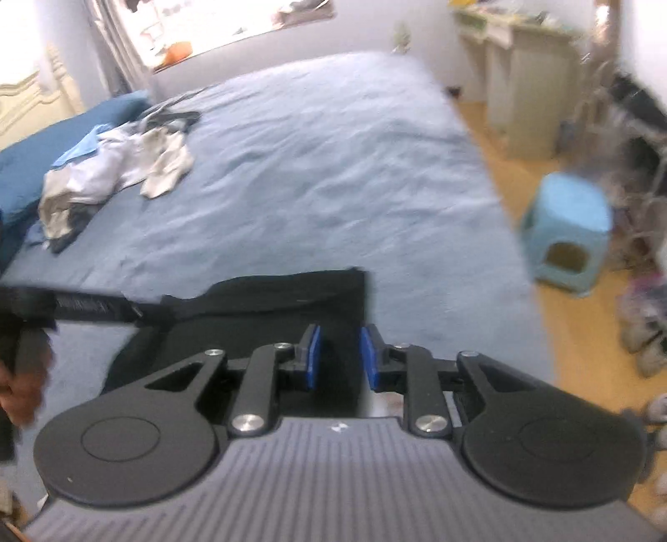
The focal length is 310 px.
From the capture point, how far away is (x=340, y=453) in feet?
0.165

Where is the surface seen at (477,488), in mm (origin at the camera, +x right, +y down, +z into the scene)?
(23, 36, 38)

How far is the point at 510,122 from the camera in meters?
1.131

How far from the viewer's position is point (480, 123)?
1.524 meters

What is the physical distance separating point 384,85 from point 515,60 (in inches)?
25.26

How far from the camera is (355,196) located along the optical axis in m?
0.477

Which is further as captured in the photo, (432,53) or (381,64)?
(432,53)

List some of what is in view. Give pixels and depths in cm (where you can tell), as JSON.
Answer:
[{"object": "light blue stool", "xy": [569, 234], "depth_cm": 68.1}, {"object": "black garment", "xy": [267, 304]}]

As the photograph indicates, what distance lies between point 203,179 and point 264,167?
15.9cm

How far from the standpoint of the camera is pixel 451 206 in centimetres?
42.7

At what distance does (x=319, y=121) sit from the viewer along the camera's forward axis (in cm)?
70.8

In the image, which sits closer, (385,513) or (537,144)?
(385,513)

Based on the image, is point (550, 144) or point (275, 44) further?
point (275, 44)

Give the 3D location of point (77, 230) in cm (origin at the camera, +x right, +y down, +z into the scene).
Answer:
(-71.8, -10.8, 61.8)

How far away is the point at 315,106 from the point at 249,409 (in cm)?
88.3

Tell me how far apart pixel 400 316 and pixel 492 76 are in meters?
1.502

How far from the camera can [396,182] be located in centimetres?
48.3

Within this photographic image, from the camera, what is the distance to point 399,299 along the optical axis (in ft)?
1.123
